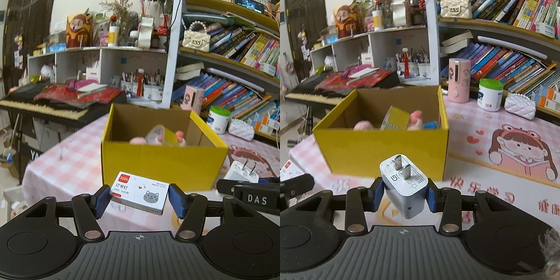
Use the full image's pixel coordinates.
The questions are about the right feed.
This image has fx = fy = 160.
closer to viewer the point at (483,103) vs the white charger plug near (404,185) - the white charger plug near (404,185)
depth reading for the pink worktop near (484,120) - 0.485 m
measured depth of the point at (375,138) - 0.244 m
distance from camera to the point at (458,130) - 0.441 m
